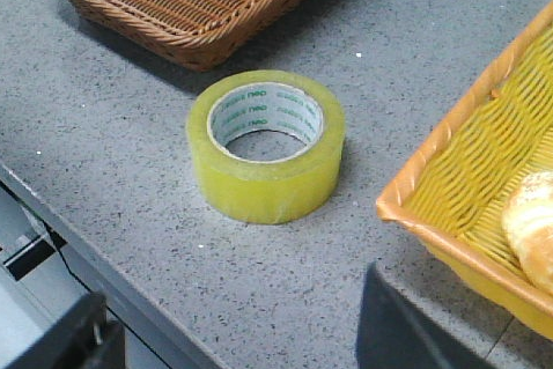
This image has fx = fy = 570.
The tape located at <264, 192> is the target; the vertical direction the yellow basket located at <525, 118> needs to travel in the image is down.
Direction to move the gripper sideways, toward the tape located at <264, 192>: right.
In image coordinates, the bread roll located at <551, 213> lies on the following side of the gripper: right.
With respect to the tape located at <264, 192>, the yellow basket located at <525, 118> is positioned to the right in the frame.
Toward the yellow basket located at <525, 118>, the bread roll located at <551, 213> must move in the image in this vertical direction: up.
